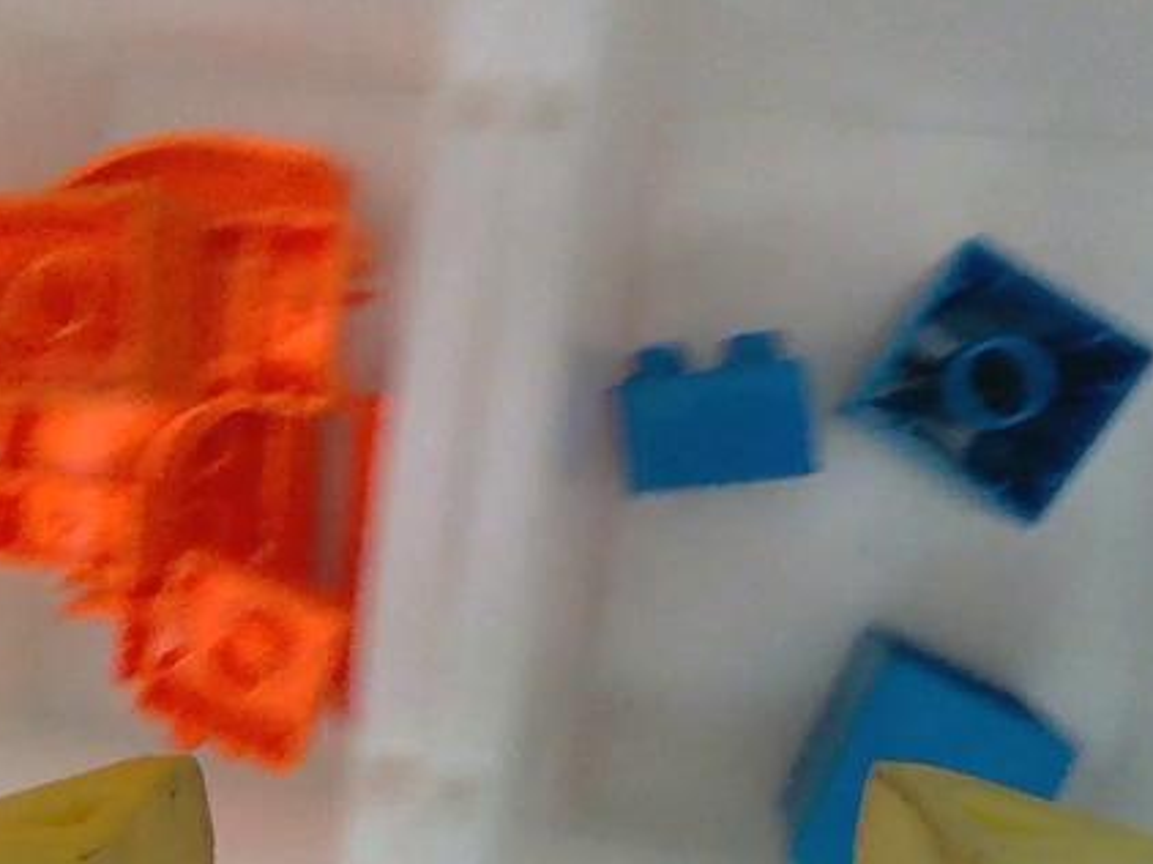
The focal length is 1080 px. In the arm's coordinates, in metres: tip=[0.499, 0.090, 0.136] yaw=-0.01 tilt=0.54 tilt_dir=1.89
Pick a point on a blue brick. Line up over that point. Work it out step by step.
Blue brick: at (733, 422)
Spot straight below the gripper: (644, 629)
Offset right in the image ≈ 0.017 m
Offset up in the image ≈ 0.038 m
Image right, in the arm's axes = (cos(yaw), sin(yaw)) = (cos(-0.01), sin(-0.01)) = (1.000, -0.010)
Image up, in the arm's axes = (-sin(yaw), cos(yaw)) = (0.010, 1.000)
Move = offset right × image right + offset up × image up = 0.017 × (1.000, -0.010) + 0.038 × (0.010, 1.000) = (0.017, 0.038) m
Goal = tip + move = (0.499, 0.090) + (0.017, 0.038) = (0.516, 0.128) m
Distance to move = √(0.017² + 0.038²) = 0.042 m
Lined up already (within 0.02 m)? 0.042 ≥ 0.02, so no
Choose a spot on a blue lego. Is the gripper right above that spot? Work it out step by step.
Blue lego: at (1001, 381)
Spot straight below the gripper: (644, 629)
Offset right in the image ≈ 0.057 m
Offset up in the image ≈ 0.044 m
Image right, in the arm's axes = (cos(yaw), sin(yaw)) = (cos(-0.01), sin(-0.01)) = (1.000, -0.010)
Image up, in the arm's axes = (-sin(yaw), cos(yaw)) = (0.010, 1.000)
Move = offset right × image right + offset up × image up = 0.057 × (1.000, -0.010) + 0.044 × (0.010, 1.000) = (0.057, 0.043) m
Goal = tip + move = (0.499, 0.090) + (0.057, 0.043) = (0.556, 0.133) m
Distance to move = √(0.057² + 0.043²) = 0.071 m
Lined up (within 0.02 m)? 0.071 ≥ 0.02, so no
